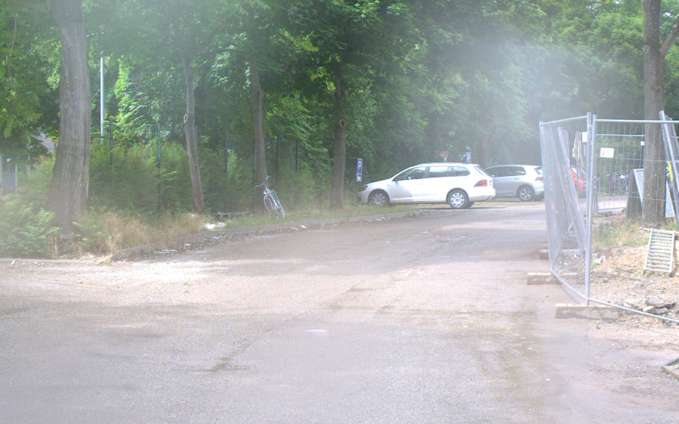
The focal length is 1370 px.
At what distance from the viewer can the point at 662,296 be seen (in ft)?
50.5

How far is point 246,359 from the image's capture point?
1103 centimetres

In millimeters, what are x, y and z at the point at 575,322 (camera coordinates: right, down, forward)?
(2278, 1059, 13280)

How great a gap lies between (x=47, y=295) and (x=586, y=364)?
7.40m

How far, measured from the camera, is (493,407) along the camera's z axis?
8.89m

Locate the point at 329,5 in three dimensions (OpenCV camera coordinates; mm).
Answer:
(-227, -4498, 30016)

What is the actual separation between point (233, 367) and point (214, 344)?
149 centimetres

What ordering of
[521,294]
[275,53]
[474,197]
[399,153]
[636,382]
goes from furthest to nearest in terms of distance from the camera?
[399,153] > [474,197] > [275,53] > [521,294] > [636,382]

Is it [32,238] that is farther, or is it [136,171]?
[136,171]

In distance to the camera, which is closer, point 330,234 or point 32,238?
point 32,238

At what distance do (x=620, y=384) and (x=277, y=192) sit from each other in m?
21.5

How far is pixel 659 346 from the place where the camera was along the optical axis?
37.8 feet

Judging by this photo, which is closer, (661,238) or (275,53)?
(661,238)

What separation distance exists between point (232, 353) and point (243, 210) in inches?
854

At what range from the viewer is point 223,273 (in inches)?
738

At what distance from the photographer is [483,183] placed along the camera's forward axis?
43.8 m

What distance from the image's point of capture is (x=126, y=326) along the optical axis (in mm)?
12963

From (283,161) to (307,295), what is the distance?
22082mm

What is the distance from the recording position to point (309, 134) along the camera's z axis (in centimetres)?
4189

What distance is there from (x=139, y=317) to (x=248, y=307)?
134 centimetres

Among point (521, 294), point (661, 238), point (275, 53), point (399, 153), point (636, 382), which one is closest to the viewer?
point (636, 382)

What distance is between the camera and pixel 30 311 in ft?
47.3

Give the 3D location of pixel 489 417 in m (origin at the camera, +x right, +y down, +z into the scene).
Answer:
(0.94, 1.28, 8.60)
